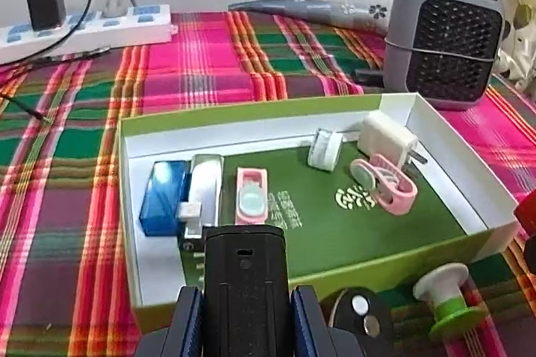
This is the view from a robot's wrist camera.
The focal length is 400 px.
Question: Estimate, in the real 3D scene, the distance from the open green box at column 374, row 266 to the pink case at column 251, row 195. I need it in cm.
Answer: 8.2

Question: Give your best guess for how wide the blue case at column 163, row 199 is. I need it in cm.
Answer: 2.4

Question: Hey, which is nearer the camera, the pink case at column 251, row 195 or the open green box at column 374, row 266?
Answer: open green box

